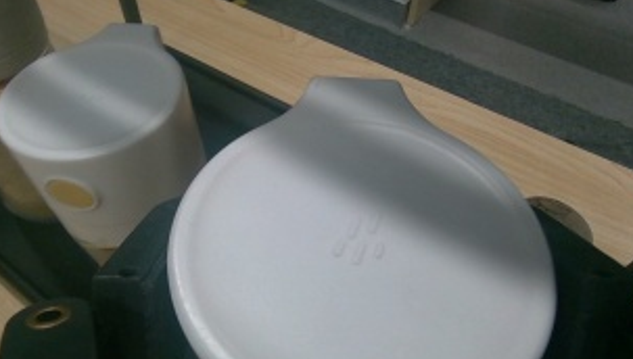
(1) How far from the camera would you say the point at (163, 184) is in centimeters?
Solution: 15.5
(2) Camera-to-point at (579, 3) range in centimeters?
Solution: 182.3
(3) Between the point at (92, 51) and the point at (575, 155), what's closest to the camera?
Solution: point at (92, 51)
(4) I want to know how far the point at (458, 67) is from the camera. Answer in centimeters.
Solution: 152.5
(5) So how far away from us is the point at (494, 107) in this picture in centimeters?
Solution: 140.5
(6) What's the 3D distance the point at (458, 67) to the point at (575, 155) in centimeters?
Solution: 124.6
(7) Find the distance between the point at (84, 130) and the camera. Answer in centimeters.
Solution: 13.8
